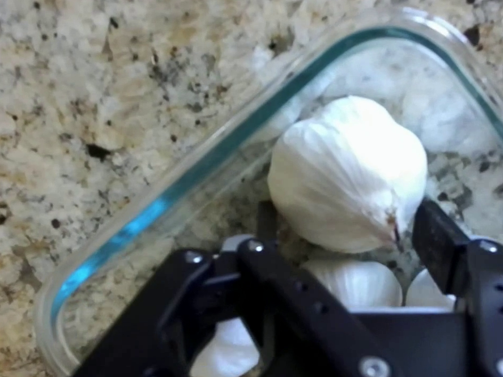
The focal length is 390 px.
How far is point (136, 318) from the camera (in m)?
0.089
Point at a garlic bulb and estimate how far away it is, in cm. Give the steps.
Pixel: (347, 174)
Opposite edges: (290, 127), (406, 228)
Span in pixels = sqrt((406 - 290)**2 + (228 - 127)**2) = 154 px
Physical span ~ 5.9 cm
Distance from the camera = focal length * physical span / span in pixels = 390 * 5.9 / 154 = 14.9 cm
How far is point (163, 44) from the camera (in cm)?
16.5
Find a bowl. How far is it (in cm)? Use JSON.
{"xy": [395, 58], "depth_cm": 16.6}
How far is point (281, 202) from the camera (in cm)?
15.9
